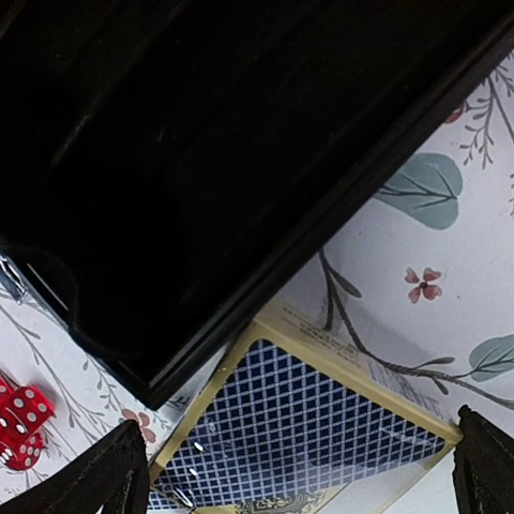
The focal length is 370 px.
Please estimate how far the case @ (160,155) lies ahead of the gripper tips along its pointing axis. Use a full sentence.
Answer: The forward distance from the fingertips along the approach axis to the case @ (160,155) is 0.9 in.
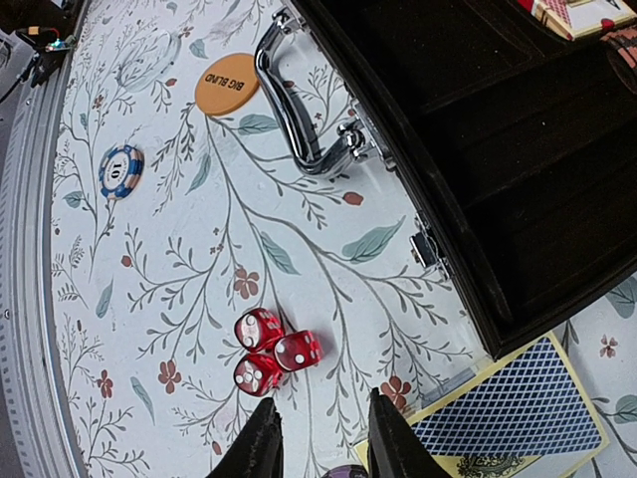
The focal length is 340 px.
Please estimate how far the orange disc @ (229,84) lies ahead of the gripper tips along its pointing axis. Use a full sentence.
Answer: The forward distance from the fingertips along the approach axis to the orange disc @ (229,84) is 6.1 in.
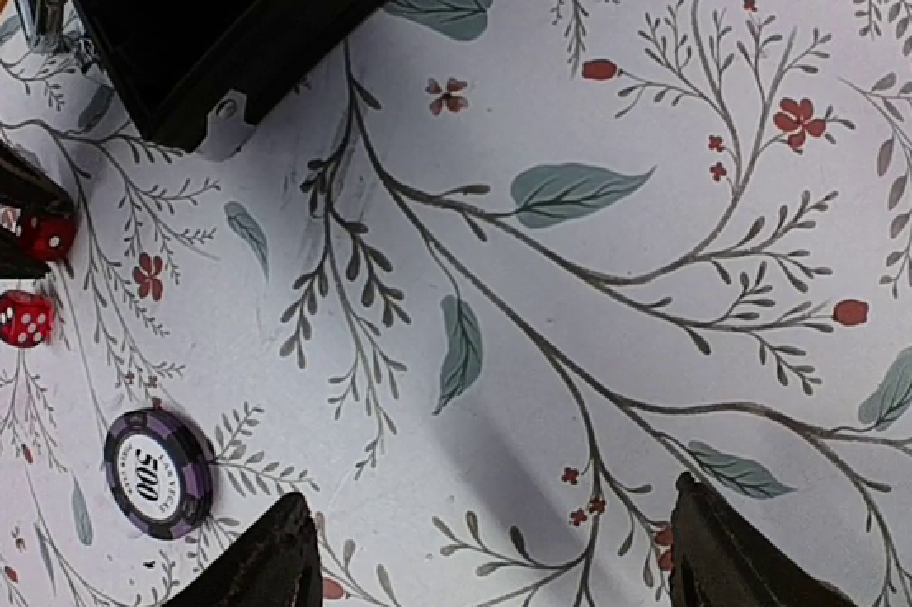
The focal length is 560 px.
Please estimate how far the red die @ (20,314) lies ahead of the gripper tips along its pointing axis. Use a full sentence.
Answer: The forward distance from the fingertips along the approach axis to the red die @ (20,314) is 2.1 in.
